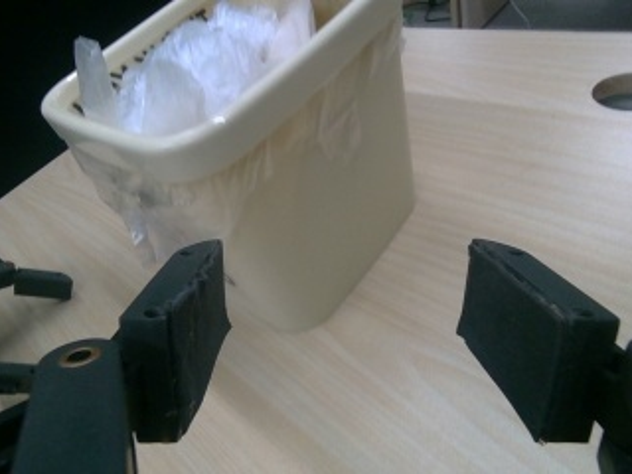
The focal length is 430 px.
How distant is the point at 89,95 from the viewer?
20.2 centimetres

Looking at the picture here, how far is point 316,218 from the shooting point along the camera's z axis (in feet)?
0.71

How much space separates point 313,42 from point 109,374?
15.2cm

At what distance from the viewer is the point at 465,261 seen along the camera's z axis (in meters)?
0.26

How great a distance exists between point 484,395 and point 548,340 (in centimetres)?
15.3

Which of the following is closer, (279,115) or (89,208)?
(279,115)

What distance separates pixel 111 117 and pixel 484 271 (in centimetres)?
18.6

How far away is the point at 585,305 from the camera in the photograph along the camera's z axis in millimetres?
72

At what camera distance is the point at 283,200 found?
193mm

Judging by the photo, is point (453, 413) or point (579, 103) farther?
point (579, 103)

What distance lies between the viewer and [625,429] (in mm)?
66

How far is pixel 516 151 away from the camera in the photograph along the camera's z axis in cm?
31.0

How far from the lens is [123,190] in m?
0.22

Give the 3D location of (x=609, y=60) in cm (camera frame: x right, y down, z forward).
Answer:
(23.6, -14.2, 34.9)

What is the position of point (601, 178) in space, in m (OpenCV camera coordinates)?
(0.179, -0.037, 0.273)

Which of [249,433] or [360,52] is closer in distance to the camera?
[360,52]

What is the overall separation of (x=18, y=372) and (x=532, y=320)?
0.992 feet

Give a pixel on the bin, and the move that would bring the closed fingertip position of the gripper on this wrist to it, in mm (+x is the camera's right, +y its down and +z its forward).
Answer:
(322,226), offset (-3, -12, 111)
